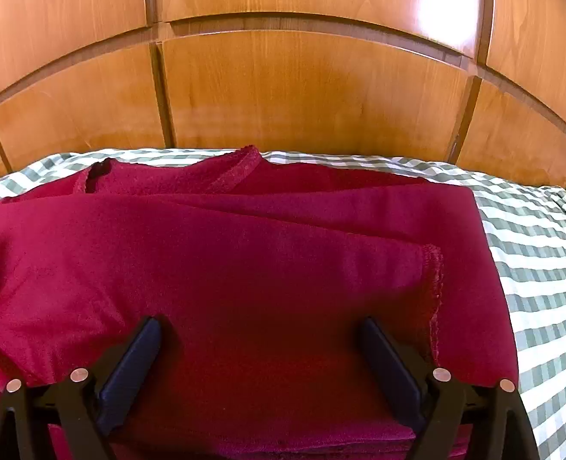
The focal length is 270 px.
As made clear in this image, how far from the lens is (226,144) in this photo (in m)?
0.313

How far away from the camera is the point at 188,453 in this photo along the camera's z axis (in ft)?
0.212

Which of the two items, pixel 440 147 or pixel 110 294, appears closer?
pixel 110 294

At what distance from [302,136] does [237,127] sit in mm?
79

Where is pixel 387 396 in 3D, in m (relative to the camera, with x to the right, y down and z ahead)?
(0.039, 0.058, 0.076)

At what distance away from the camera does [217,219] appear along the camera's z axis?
4.76 inches

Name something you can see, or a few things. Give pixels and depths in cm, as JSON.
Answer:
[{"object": "red garment", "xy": [243, 264], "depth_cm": 11.2}]

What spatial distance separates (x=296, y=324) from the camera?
3.96 inches

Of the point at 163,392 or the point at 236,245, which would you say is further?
the point at 236,245

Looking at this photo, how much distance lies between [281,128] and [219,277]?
23.9 cm

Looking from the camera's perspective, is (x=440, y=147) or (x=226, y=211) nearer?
(x=226, y=211)

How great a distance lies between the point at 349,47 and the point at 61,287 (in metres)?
0.318

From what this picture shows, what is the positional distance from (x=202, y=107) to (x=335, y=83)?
0.153 m

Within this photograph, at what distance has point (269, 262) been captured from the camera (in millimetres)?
113

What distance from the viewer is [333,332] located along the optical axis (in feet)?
0.328

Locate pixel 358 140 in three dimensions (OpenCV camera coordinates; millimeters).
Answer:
(94, -111, 308)

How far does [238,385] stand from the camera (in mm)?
83

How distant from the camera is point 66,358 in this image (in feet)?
0.263
